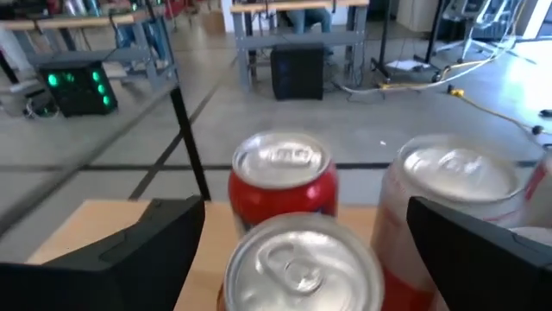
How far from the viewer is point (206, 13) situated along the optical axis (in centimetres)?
447.5

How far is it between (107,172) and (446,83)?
3.095 metres

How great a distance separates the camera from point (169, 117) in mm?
2524

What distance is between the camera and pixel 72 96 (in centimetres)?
259.6

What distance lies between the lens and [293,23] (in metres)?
2.586

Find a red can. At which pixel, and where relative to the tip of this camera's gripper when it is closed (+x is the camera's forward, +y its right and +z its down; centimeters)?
(284, 177), offset (3.4, -0.7, -0.9)

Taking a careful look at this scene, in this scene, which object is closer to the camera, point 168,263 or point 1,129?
point 168,263

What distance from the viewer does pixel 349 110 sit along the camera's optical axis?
7.941 ft

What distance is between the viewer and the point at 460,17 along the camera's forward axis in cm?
313.5

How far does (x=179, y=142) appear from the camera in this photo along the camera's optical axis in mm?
2171

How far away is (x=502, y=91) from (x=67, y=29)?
4.254 m

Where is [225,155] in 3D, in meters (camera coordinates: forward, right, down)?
(1.950, -0.369, -0.020)

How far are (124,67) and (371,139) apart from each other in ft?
8.193

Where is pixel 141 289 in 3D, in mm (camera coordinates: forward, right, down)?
(67, -33, 32)

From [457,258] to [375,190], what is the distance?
5.232 ft

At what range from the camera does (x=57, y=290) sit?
0.045 meters

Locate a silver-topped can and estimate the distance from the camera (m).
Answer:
(302,258), 0.108 m
